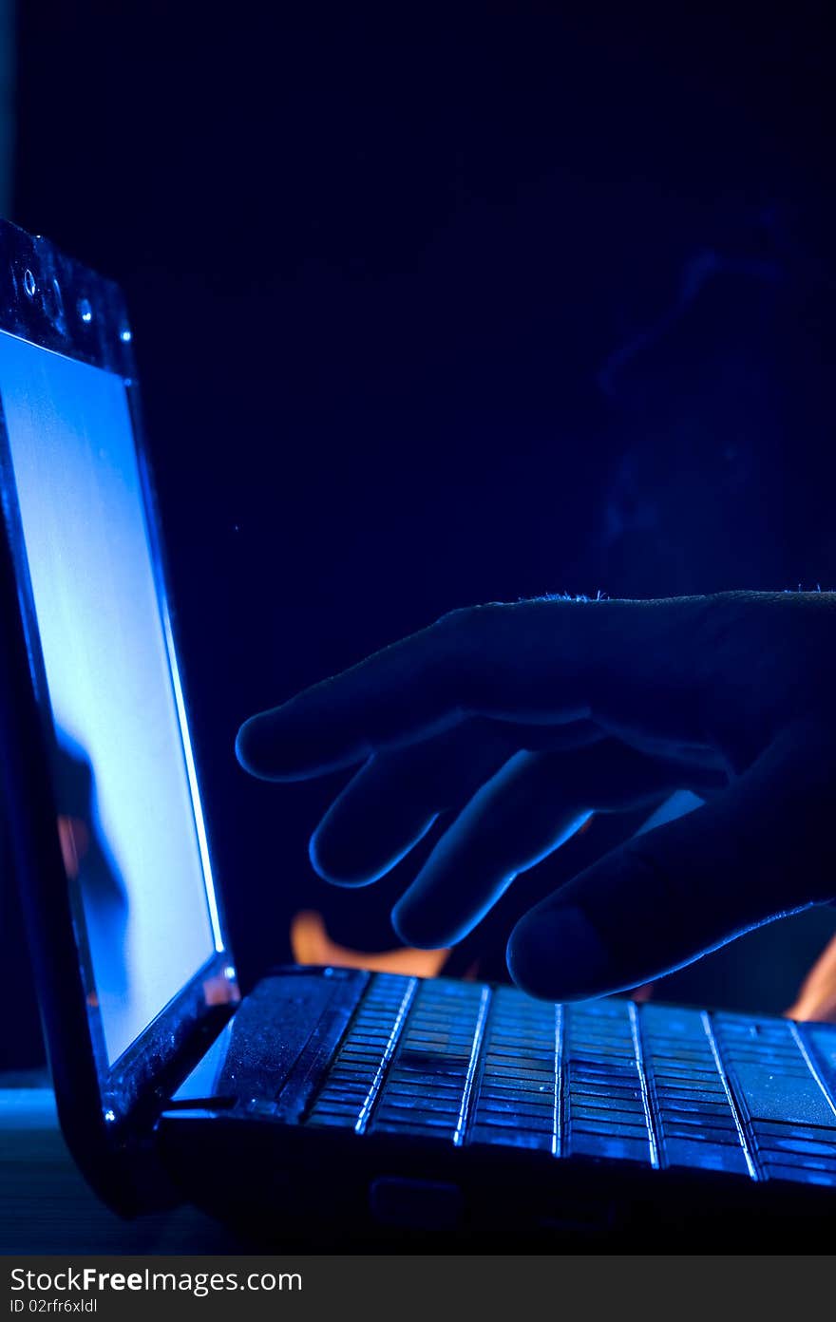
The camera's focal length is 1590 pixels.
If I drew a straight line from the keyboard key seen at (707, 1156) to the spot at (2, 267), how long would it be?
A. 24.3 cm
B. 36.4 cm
A.

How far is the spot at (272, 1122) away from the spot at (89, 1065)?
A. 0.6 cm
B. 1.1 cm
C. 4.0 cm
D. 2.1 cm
C.

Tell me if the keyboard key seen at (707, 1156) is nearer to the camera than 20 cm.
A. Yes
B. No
B.

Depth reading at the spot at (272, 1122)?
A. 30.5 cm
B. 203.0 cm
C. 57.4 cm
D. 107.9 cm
A.

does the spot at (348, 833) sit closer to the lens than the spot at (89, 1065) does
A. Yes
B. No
B.

